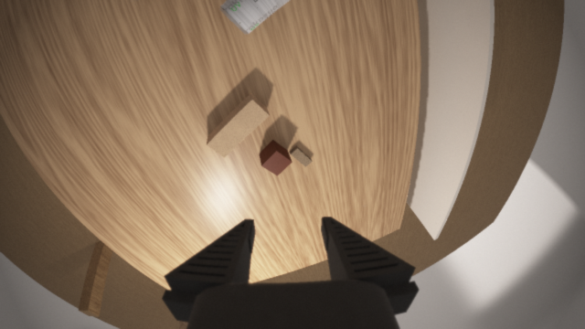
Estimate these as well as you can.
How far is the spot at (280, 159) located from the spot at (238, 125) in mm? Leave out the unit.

112

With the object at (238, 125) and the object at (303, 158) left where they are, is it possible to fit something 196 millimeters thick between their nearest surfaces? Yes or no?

no

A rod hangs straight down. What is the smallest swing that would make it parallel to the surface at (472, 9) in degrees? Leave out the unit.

0

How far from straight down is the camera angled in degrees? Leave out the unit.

39

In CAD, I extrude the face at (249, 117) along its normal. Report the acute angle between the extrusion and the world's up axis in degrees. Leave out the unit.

0

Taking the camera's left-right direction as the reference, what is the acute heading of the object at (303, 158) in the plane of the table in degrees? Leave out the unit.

50

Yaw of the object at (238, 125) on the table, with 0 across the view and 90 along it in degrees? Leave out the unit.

39

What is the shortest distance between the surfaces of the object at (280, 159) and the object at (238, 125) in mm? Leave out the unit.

61

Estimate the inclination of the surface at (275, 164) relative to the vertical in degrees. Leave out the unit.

90

